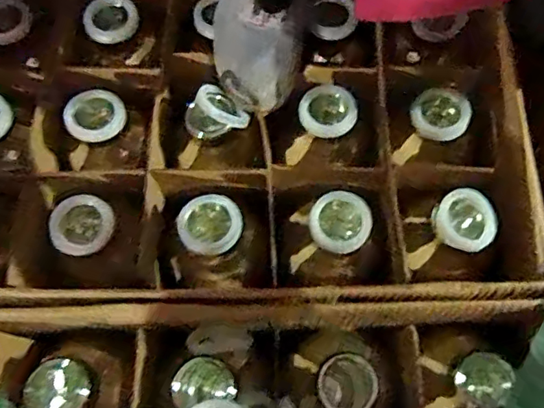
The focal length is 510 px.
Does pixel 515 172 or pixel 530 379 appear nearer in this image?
pixel 530 379

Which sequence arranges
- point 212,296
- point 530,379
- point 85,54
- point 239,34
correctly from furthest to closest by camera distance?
point 85,54 > point 239,34 > point 212,296 > point 530,379

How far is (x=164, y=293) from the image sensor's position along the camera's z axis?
0.475 metres

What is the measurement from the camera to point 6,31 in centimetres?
59.1

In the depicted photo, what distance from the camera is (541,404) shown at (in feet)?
1.120

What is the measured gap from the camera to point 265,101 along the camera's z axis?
0.559 meters

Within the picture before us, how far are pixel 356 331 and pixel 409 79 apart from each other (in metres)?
0.297

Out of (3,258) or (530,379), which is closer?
(530,379)

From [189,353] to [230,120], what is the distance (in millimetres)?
242

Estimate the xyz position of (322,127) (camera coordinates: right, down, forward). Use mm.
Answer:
(54, -82, 549)

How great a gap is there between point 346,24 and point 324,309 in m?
0.325

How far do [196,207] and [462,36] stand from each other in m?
0.355

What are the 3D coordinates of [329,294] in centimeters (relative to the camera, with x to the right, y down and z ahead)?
(5.2, 8.3, 46.7)

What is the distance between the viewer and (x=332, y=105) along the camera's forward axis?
54.8cm

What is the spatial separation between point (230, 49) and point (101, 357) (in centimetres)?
34.6

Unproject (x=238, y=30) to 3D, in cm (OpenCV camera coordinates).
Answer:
(-3.6, -18.8, 56.1)

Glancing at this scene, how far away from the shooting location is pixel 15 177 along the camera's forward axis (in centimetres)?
54.7

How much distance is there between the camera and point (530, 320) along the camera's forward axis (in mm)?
518

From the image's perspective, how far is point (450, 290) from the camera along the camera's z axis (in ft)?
1.507

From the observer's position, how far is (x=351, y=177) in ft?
1.835

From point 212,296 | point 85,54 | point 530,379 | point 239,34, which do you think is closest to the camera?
point 530,379

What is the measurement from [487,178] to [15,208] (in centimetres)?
49.3

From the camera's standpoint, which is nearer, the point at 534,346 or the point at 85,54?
the point at 534,346
